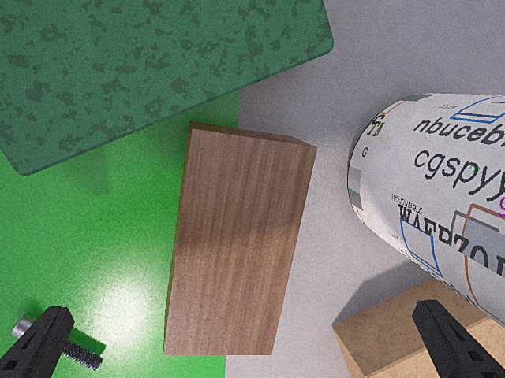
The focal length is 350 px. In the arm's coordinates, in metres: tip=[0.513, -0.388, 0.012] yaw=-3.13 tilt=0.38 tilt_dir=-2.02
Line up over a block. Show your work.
Block: pixel (234, 239)
Spot straight below the gripper: (233, 277)
Offset right in the picture ≈ 0.001 m
Offset up in the picture ≈ 0.014 m
Picture right, in the arm's axes = (cos(yaw), sin(yaw)) = (cos(-3.13), sin(-3.13)) = (-1.000, -0.012)
Picture up, in the arm's axes = (-sin(yaw), cos(yaw)) = (0.012, -1.000)
Move = offset right · picture right + offset up · picture up = 0.001 · (-1.000, -0.012) + 0.014 · (0.012, -1.000) = (-0.001, -0.014) m
Target = tip + move = (0.513, -0.388) + (-0.001, -0.014) = (0.512, -0.402) m
Distance to move = √((-0.001)² + (-0.014)²) = 0.014 m
Already lined up (within 0.02 m)? 0.014 < 0.02, so yes
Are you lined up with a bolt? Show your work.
Bolt: pixel (69, 349)
Spot straight below the gripper: (233, 277)
Offset right in the picture ≈ -0.065 m
Offset up in the picture ≈ -0.037 m
Picture right, in the arm's axes = (cos(yaw), sin(yaw)) = (cos(-3.13), sin(-3.13)) = (-1.000, -0.012)
Picture up, in the arm's axes = (-sin(yaw), cos(yaw)) = (0.012, -1.000)
Move = offset right · picture right + offset up · picture up = -0.065 · (-1.000, -0.012) + (-0.037) · (0.012, -1.000) = (0.065, 0.038) m
Target = tip + move = (0.513, -0.388) + (0.065, 0.038) = (0.578, -0.350) m
Distance to move = √(0.065² + 0.038²) = 0.075 m
Lined up (within 0.02 m)? 0.075 ≥ 0.02, so no
